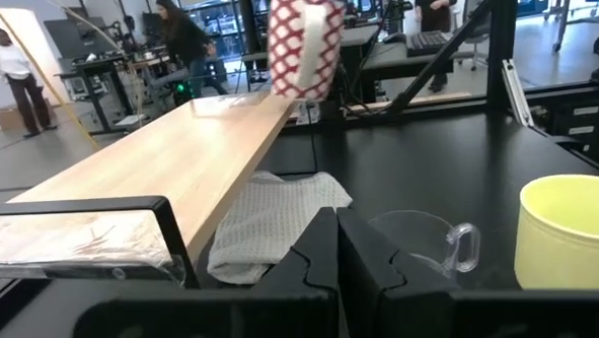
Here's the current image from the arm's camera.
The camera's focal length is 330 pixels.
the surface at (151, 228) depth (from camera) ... 0.185 m
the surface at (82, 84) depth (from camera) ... 3.924 m
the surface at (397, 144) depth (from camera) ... 0.602 m
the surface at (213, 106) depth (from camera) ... 0.489 m
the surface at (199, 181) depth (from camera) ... 0.250 m
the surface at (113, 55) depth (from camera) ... 4.075 m
